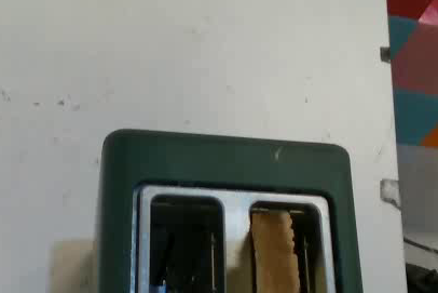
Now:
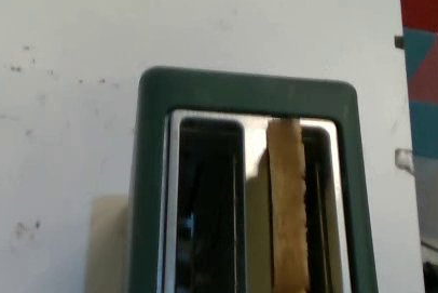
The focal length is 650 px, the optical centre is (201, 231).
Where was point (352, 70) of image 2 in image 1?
[335, 88]
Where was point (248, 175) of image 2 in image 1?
[230, 265]
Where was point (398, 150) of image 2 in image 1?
[384, 181]
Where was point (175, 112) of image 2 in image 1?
[145, 189]
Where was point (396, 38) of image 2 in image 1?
[382, 49]
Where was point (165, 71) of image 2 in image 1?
[132, 136]
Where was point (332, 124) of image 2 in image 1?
[324, 200]
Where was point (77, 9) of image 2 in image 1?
[31, 16]
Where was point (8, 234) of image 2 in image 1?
out of view
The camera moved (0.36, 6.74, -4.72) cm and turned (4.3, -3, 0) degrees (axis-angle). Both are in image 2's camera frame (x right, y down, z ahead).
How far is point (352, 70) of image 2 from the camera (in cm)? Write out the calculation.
Match in image 1: (335, 88)
Lens distortion: small
With the camera's turn undone = (335, 88) rotated by (-4.3, 3, 0) degrees = (369, 137)
Parallax in y = 137 - 70 = 67 px
Pixels from centre = 137 - 231 = -94 px
Depth = (focal length * move down - pixels from centre * move ahead) / parallax = (650 * 6.74 - (-94) * (-4.72)) / 67 = (4381 - 443.68) / 67 = 3937.32 / 67 = 58.8 cm
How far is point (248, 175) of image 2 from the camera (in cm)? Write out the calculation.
Match in image 1: (230, 265)
Lens distortion: small
With the camera's turn undone = (230, 265) rotated by (-4.3, 3, 0) degrees = (265, 314)
Parallax in y = 314 - 175 = 139 px
Pixels from centre = 314 - 231 = 83 px
Depth = (focal length * move down - pixels from centre * move ahead) / parallax = (650 * 6.74 - 83 * (-4.72)) / 139 = (4381 - (-391.76)) / 139 = 4772.76 / 139 = 34.3 cm
